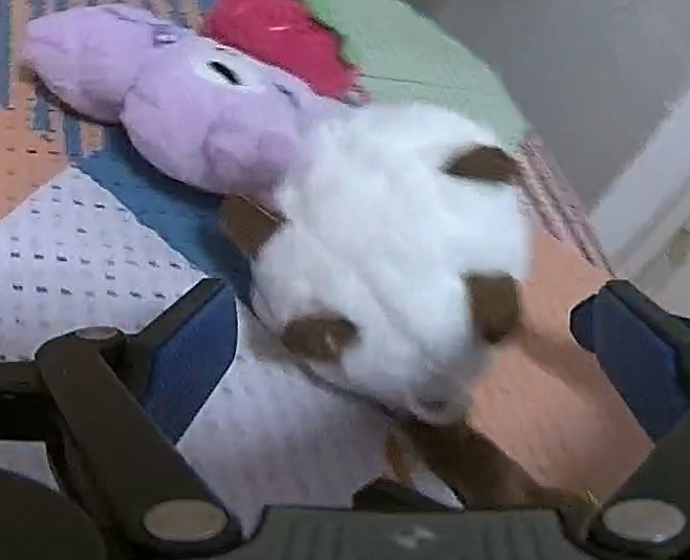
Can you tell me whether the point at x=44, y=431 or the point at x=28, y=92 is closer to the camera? The point at x=44, y=431
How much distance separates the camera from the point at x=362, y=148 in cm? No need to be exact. 19 centimetres
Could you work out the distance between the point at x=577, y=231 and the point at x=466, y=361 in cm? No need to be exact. 16 centimetres
